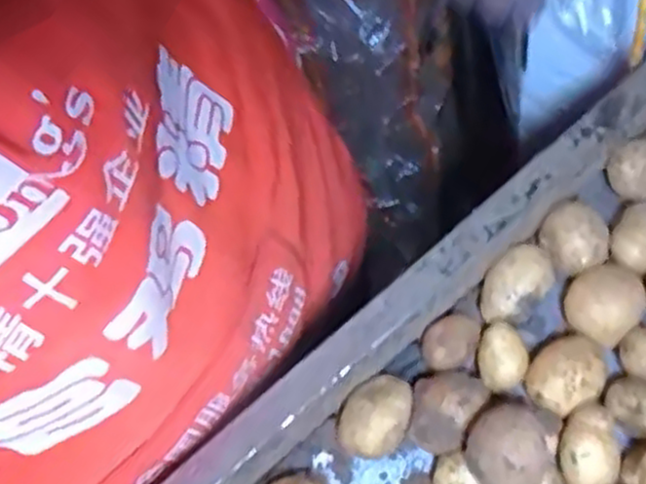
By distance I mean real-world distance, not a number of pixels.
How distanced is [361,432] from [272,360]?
122 millimetres

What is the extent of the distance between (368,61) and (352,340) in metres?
0.426

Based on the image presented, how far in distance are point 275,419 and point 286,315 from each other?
11.1cm

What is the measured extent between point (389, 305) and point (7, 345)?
0.237 meters

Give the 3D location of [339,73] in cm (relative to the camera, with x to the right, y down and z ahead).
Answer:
(2.0, -18.8, 84.2)

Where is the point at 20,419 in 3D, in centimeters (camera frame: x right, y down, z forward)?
(-12.7, 7.6, 35.3)

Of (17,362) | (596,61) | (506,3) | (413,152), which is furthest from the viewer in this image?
(413,152)

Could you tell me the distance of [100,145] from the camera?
0.976 ft

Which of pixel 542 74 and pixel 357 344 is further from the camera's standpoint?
pixel 542 74

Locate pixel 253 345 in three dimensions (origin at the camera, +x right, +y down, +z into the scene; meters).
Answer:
(-0.044, 0.069, 0.521)

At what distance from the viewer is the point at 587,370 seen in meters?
0.447

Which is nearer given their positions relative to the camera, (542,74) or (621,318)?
(621,318)

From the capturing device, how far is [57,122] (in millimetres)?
280

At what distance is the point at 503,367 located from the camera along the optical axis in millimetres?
469

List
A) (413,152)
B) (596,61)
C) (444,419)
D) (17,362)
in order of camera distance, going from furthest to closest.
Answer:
(413,152), (596,61), (444,419), (17,362)

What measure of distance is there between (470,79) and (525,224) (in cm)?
66.0

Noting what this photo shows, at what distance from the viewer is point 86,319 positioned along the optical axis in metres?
0.321

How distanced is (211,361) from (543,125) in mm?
397

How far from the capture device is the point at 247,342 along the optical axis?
513 millimetres

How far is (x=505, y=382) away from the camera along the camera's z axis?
1.548 ft

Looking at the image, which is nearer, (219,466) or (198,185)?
(198,185)

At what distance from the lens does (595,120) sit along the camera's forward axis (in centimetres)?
49.7

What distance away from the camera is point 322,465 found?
500mm
